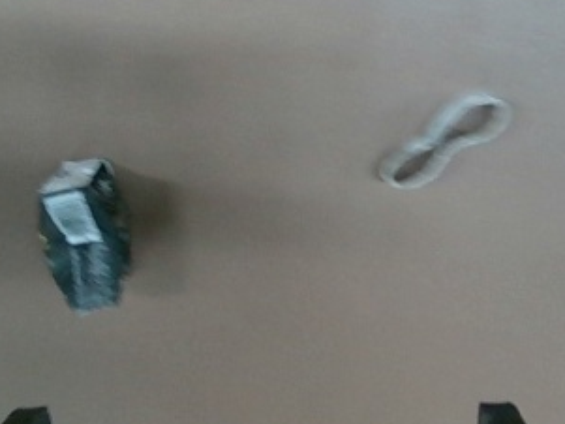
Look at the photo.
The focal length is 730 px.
How much distance separates the camera from point <17, 349>?
A) 18.0 inches
B) 68.9 inches
C) 35.2 inches
D) 134.8 inches
A) 18.0 inches

Estimate the true distance between point <327, 379> and point <17, 349>.
A) 3.2 inches
B) 7.5 inches
C) 11.3 inches
D) 4.9 inches
B) 7.5 inches

At what distance from the camera does point <528, 229> appear?
A) 4.3 inches
B) 16.1 inches
C) 2.3 inches
D) 8.3 inches
B) 16.1 inches

Of point <327, 379> and point <274, 14>, which one is farther from the camera?
A) point <274, 14>
B) point <327, 379>
B) point <327, 379>

Work out how far point <351, 60> is from the camera's viewpoint.
A) 4.7 inches
B) 2.6 inches
C) 15.4 inches
D) 8.5 inches
C) 15.4 inches

How far into the scene is point <94, 51>, counting from the camera?
A) 15.8 inches
B) 146.3 inches
C) 33.2 inches
D) 69.7 inches
A) 15.8 inches

camera to point <169, 391> distance pls
A) 4.8 inches
B) 17.9 inches
C) 9.3 inches
B) 17.9 inches

